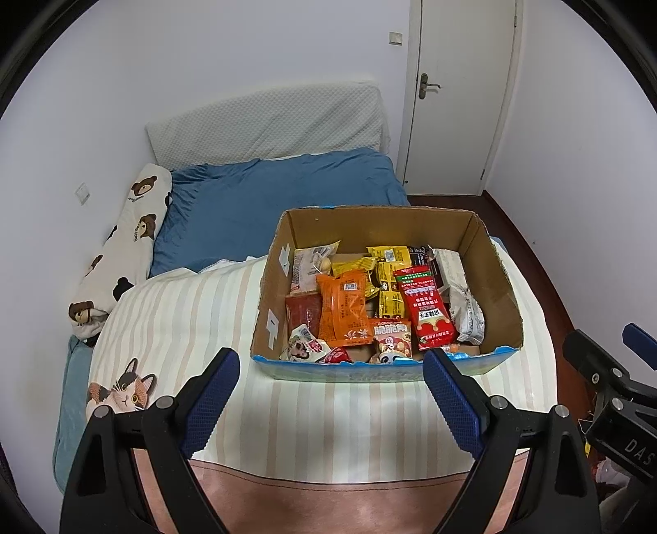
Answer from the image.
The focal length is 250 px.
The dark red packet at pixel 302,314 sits 37.3 cm from the camera.
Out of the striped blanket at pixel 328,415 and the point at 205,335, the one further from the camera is the point at 205,335.
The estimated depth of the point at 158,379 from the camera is 32.0 cm.
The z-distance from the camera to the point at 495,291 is 31.6 cm.
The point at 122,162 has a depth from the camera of 94.1 cm.
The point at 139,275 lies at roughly 82.8 cm from the camera.
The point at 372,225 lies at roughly 41.8 cm from the camera.
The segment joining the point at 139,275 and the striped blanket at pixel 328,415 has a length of 94.4 cm.
